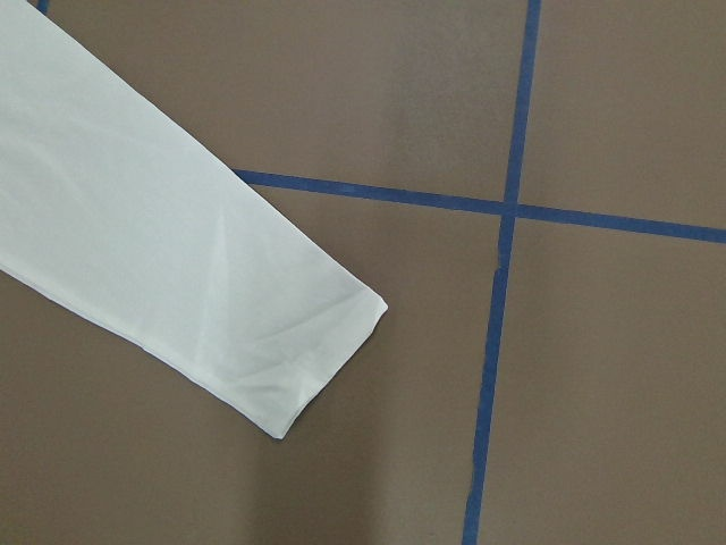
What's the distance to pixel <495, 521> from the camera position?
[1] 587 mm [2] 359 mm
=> 2
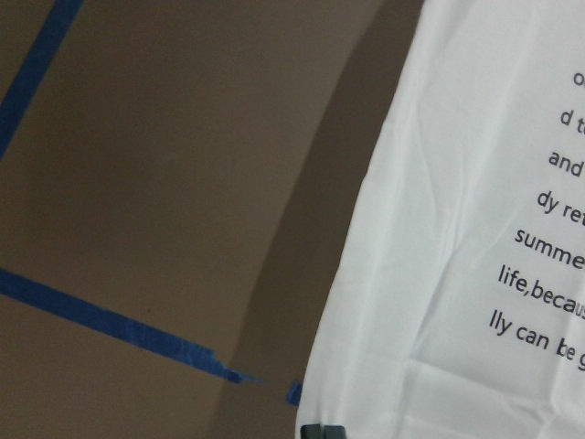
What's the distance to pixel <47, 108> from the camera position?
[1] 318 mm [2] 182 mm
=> 2
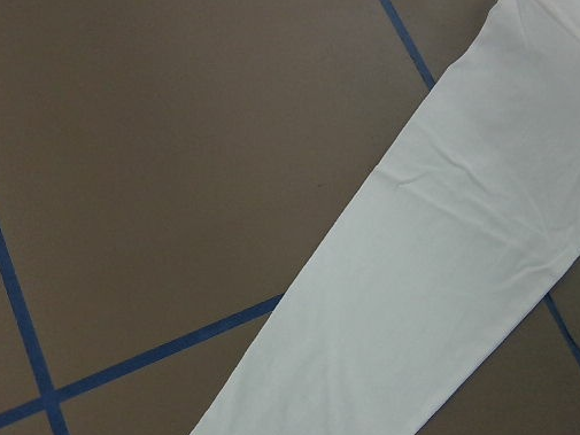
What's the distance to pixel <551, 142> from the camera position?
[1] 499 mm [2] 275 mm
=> 1
